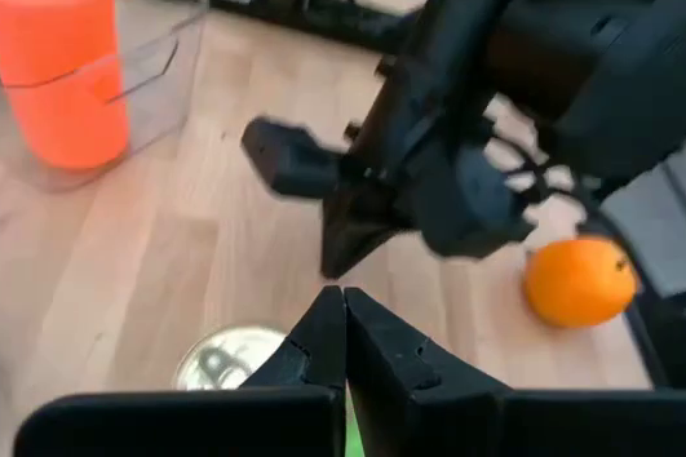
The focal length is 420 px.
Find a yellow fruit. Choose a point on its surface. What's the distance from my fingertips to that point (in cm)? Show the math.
Where the fingertips would meet: pixel (343, 302), depth ≈ 11.0 cm
Yellow fruit: pixel (580, 278), depth ≈ 30.0 cm
Ahead = object depth - fingertip depth = 30.0 - 11.0 = 19.0 cm
Right of the fingertips ≈ 19.0 cm
Down from the fingertips ≈ 1.6 cm
Distance = √(ahead² + right² + down²) = √(19.0² + 19.0² + 1.6²) = 26.9 cm
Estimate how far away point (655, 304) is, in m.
0.358
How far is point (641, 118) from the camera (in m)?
0.143
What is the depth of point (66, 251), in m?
0.263
